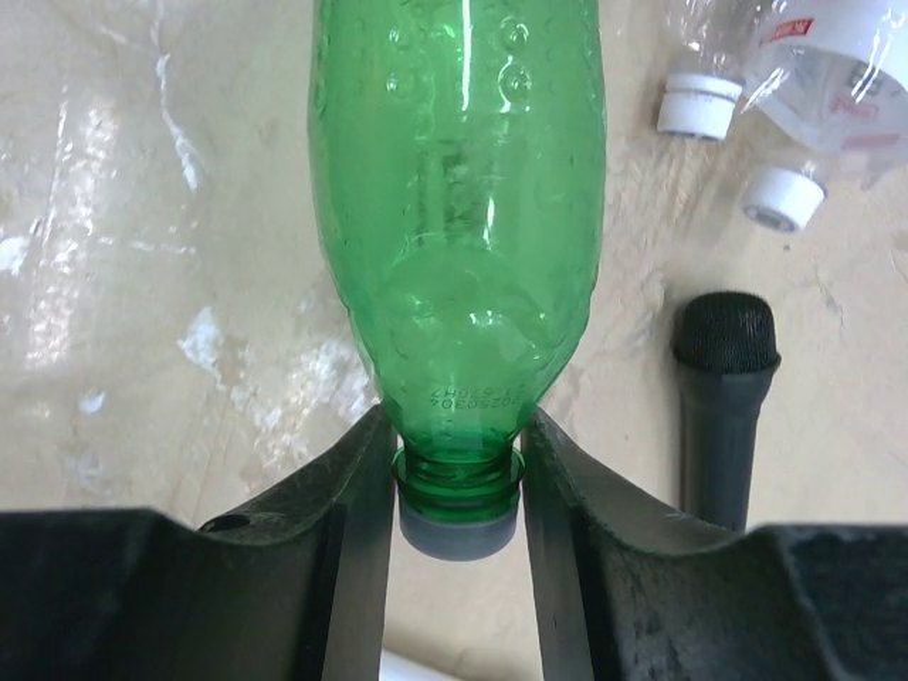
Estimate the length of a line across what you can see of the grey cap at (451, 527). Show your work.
True size ≈ 2.7 cm
Opposite edges: (400, 527), (515, 528)
Size in pixels = √((515 - 400)² + (528 - 527)²) = 115 px
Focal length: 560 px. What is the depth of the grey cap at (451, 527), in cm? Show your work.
Depth = focal length · true size / size in pixels = 560 · 2.7 / 115 = 13.1 cm
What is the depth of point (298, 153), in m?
0.21
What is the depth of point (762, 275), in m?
0.31
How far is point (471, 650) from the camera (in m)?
0.32
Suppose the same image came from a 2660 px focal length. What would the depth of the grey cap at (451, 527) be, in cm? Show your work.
Depth = focal length · true size / size in pixels = 2660 · 2.7 / 115 = 62.5 cm
